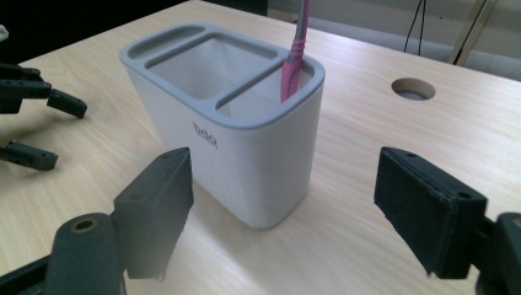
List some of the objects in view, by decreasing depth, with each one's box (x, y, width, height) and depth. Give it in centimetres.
1. white toothbrush holder: [120, 23, 204, 206], 25.9 cm
2. pink toothbrush: [280, 0, 30, 102], 16.3 cm

